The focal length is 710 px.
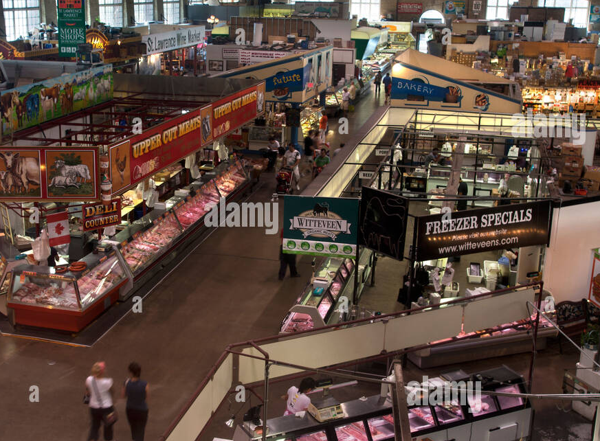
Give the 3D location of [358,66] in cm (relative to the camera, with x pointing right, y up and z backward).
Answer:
(280, 746, -3520)

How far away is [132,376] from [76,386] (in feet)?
7.16

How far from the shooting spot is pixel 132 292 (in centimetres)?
1300

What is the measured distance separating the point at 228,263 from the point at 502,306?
6083mm

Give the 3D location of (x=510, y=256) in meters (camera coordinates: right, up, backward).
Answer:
(4.02, -0.70, -14.01)

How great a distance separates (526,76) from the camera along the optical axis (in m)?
29.4

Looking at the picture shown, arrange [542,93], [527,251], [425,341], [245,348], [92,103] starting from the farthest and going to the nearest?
1. [542,93]
2. [92,103]
3. [527,251]
4. [425,341]
5. [245,348]

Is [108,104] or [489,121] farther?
[489,121]

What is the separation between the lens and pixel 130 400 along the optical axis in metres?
8.20

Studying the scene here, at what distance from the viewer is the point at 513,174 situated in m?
16.7

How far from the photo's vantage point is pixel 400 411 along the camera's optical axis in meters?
4.12

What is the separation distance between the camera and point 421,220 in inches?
419

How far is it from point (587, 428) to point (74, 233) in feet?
31.1

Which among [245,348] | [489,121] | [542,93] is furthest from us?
[542,93]

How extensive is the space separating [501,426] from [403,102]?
14786 mm

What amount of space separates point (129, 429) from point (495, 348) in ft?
19.8

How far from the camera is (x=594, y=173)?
43.7 feet

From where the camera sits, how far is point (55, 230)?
38.8 ft

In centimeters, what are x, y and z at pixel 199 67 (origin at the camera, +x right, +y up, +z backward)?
(-414, 629, -2921)

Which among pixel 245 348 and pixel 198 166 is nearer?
pixel 245 348

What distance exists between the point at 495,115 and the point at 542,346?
10.2 m

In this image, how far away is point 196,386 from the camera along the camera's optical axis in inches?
395

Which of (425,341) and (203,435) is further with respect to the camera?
(425,341)
